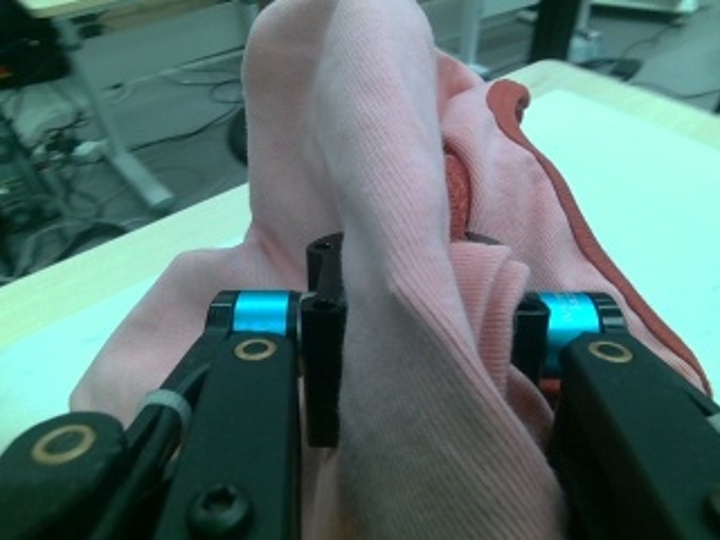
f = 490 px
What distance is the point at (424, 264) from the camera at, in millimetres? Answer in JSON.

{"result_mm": 74}

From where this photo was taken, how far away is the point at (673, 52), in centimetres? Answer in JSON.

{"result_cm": 222.7}

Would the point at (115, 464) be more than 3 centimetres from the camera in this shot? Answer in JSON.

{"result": true}

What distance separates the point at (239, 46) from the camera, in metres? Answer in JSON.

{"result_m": 1.783}

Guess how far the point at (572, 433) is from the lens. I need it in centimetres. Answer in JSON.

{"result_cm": 7.5}

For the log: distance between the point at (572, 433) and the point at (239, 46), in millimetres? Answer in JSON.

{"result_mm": 1964}

